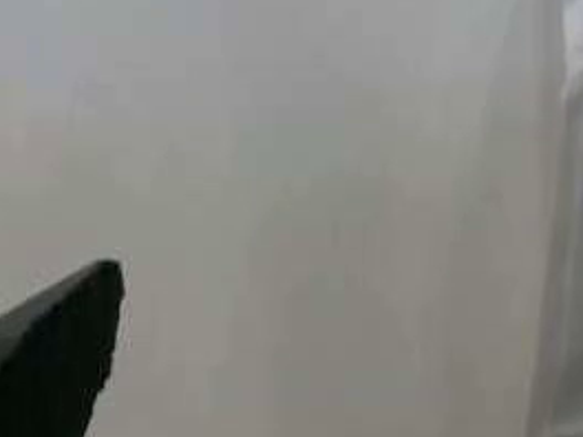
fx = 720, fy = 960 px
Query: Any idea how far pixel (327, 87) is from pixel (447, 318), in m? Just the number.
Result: 0.151
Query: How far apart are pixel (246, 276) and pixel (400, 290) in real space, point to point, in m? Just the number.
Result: 0.111
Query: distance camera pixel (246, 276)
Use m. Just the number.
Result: 0.523
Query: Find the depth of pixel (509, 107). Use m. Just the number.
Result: 0.479
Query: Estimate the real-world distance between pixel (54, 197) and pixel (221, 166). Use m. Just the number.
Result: 0.123
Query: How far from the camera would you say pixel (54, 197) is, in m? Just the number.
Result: 0.526
